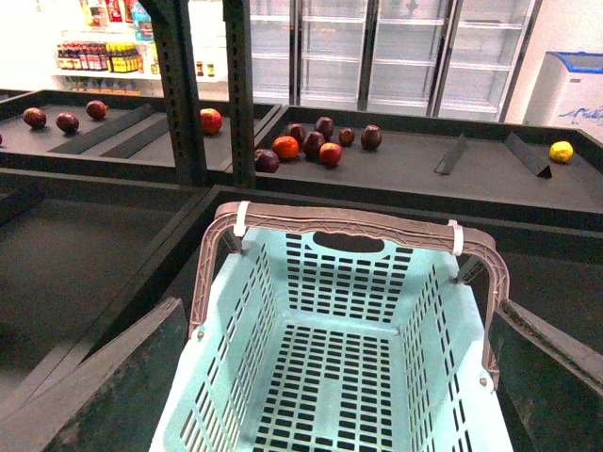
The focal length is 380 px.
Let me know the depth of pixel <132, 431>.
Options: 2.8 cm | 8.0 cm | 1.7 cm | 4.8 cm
8.0 cm
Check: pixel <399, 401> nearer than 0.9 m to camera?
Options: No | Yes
Yes
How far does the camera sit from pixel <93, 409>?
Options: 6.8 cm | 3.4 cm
6.8 cm
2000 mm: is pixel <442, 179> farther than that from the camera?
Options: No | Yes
No
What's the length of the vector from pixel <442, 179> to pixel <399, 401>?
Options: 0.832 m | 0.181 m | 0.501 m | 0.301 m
0.832 m
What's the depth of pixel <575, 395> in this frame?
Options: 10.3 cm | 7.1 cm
7.1 cm
